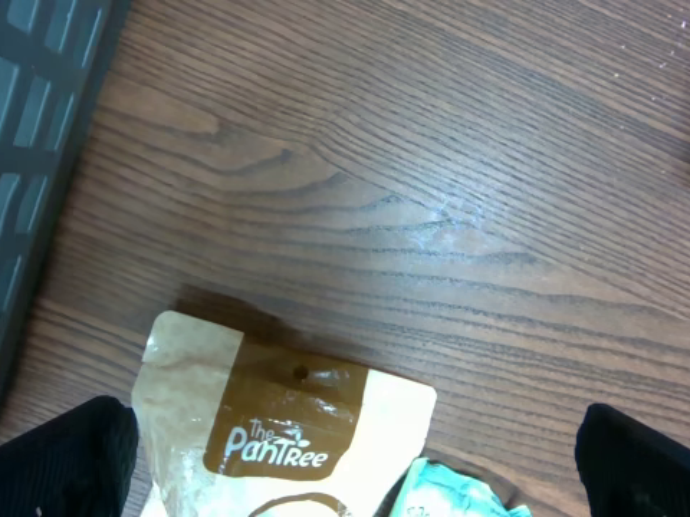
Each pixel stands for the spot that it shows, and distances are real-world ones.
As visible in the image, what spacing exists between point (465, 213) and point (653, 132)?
11.5 centimetres

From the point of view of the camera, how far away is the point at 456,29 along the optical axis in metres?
0.24

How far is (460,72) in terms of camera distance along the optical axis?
0.812ft

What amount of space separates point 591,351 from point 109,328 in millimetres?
269

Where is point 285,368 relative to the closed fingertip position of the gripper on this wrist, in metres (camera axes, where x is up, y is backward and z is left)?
(-0.022, -0.142, 0.030)

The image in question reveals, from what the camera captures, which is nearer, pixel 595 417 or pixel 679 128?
pixel 595 417

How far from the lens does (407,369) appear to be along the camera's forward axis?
0.860 ft

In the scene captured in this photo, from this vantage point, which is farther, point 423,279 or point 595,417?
point 423,279

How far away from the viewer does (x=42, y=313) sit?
0.25 m

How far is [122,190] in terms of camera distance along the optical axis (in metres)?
0.24

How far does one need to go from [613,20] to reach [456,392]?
0.727 feet

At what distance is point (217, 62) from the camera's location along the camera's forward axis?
0.24m

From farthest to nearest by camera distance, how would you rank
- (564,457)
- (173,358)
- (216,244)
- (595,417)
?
(564,457), (216,244), (173,358), (595,417)

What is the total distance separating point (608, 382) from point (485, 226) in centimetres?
12.0

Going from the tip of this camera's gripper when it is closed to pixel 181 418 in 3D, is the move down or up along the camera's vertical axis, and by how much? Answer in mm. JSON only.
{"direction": "down", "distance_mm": 43}

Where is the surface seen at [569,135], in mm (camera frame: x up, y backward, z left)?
(67, -254, -124)

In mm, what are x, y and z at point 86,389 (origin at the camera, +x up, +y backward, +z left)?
(-72, -254, 140)

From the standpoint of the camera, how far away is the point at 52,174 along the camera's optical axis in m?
0.20

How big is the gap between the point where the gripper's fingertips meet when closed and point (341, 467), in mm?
165

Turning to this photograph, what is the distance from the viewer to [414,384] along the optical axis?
259 millimetres

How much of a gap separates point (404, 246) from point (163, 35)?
0.544ft

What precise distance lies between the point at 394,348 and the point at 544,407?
3.77 inches

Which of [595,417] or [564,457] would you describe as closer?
[595,417]

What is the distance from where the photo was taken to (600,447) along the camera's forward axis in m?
0.09

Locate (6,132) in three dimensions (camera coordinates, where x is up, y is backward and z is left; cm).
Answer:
(4.3, -15.9, 11.5)

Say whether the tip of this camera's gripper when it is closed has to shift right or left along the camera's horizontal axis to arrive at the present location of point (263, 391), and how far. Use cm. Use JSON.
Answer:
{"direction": "left", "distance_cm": 4.0}

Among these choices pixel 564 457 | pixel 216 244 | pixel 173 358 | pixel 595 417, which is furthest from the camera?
pixel 564 457
